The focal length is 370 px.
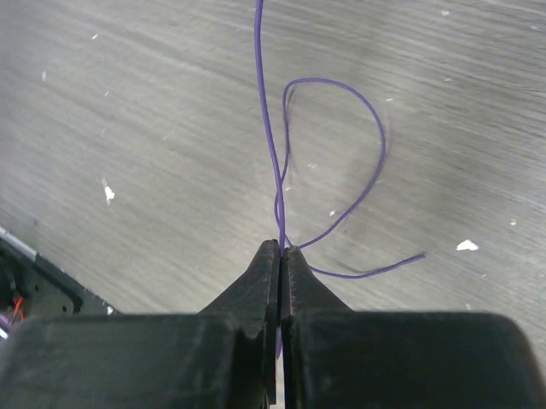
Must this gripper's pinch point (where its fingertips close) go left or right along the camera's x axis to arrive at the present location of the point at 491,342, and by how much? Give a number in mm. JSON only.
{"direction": "right", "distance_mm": 16}

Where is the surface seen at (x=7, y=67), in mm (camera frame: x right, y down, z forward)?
(-248, -128, 354)

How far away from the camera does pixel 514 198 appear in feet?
0.648

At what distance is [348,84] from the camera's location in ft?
0.743

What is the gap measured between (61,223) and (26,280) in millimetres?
76

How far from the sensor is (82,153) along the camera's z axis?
33.0cm

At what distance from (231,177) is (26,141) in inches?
8.85

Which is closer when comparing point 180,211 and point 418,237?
point 418,237

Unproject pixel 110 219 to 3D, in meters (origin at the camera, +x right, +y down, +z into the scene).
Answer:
(-0.142, 0.013, 0.327)

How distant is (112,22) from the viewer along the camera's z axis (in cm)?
29.5

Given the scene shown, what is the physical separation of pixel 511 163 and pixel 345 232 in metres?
0.103

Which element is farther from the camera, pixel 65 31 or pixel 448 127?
pixel 65 31

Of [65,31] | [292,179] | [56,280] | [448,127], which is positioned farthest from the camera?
[56,280]

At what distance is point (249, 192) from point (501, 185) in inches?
6.25

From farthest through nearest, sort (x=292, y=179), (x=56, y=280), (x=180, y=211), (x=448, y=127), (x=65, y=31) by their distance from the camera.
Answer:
(x=56, y=280), (x=65, y=31), (x=180, y=211), (x=292, y=179), (x=448, y=127)

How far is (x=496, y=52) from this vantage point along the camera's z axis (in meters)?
0.191

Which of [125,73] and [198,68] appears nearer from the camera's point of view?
[198,68]

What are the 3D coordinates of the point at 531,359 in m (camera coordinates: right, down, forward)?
(0.023, 0.014, 0.032)

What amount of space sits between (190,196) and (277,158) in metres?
0.080

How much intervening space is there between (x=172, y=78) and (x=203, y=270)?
14.8cm

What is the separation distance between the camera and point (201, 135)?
0.906ft

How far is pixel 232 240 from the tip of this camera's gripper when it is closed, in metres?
0.134

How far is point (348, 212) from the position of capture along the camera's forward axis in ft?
0.782

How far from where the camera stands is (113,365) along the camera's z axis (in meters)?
0.032

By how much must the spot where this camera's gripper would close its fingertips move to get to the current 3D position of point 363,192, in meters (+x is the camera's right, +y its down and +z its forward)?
(0.054, -0.028, 0.083)

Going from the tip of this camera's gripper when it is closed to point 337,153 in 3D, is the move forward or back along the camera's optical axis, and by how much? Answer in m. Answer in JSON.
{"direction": "forward", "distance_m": 0.087}

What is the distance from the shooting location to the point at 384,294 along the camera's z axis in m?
0.236
